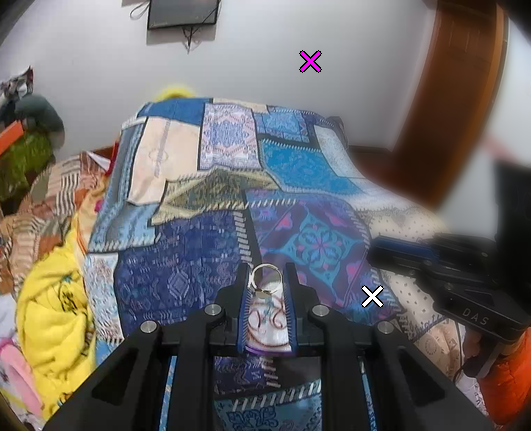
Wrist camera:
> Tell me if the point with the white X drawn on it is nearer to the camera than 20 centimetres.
no
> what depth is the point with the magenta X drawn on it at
117.6 centimetres
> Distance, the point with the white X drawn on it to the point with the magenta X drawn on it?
151.2 centimetres
